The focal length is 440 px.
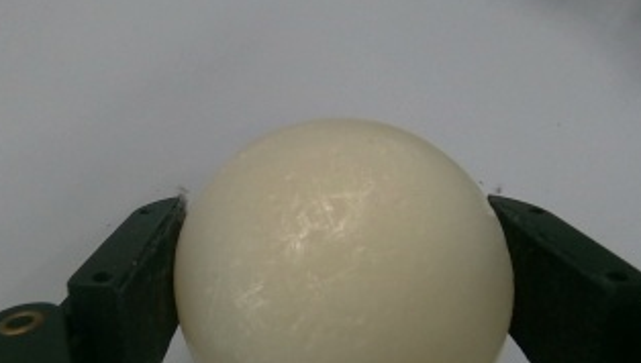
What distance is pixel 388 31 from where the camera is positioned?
19.7cm

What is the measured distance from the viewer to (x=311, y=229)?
0.074 m

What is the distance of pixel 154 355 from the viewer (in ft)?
0.243

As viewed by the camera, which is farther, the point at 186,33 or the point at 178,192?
the point at 186,33

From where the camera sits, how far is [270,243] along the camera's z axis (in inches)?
2.91

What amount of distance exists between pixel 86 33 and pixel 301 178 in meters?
0.157

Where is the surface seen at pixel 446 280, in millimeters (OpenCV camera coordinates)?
(21, 16, 74)

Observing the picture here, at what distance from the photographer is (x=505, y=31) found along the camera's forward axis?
0.202 m

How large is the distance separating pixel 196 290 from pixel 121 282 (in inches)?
0.57

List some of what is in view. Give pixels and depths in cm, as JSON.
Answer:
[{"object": "cream-white ball", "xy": [343, 282], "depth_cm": 7.1}]

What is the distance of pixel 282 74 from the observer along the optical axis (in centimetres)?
18.2

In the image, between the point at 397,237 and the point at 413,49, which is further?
the point at 413,49

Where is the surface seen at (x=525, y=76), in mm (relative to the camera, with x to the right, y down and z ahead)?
(84, -43, 191)

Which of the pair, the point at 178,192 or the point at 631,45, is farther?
the point at 631,45

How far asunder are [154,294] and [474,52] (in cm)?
17.0

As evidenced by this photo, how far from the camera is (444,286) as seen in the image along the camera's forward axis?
7.4 cm

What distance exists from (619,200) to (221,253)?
155mm

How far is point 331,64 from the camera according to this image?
0.186 m
